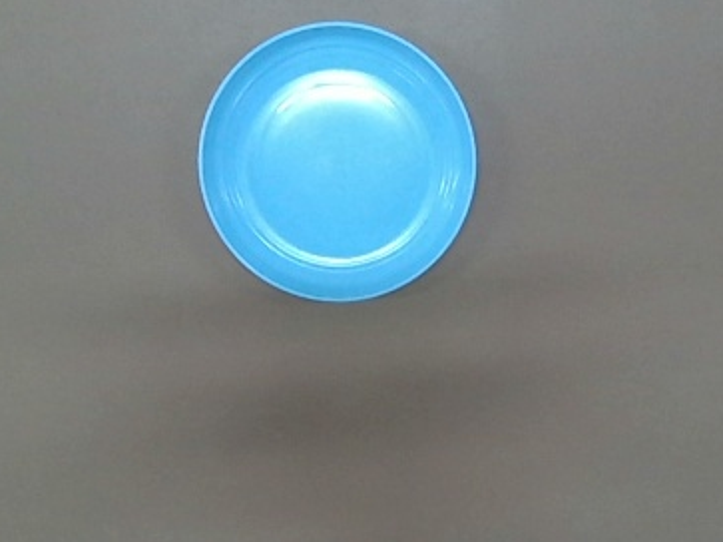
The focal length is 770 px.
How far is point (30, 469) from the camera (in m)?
0.620
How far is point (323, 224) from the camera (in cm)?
57.5
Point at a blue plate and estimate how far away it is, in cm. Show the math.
Pixel: (335, 134)
Edge pixels: (337, 22), (337, 299)
Span in the image = 299 − 22 = 277 px
True span ≈ 19.7 cm
Depth = focal length × true span / span in the image = 770 × 19.7 / 277 = 54.8 cm
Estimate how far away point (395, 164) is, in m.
0.567
